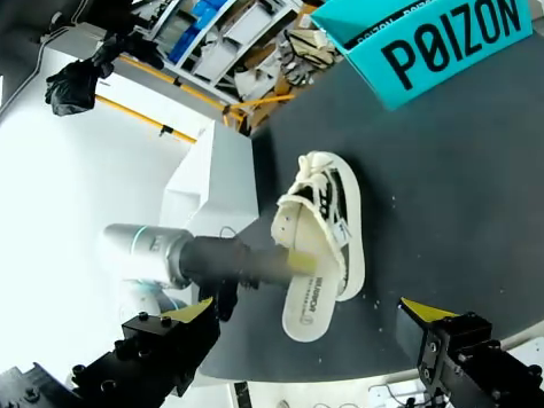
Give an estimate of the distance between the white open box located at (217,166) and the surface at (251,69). 217.5cm.
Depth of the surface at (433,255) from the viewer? 26.3cm.
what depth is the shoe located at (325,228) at 30.6cm.
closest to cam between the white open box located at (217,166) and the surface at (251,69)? The white open box located at (217,166).
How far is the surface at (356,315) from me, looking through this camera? 32.0cm.
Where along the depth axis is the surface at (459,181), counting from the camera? 26.0cm.
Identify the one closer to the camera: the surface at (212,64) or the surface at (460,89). The surface at (460,89).
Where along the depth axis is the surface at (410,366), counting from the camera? 22.9cm.
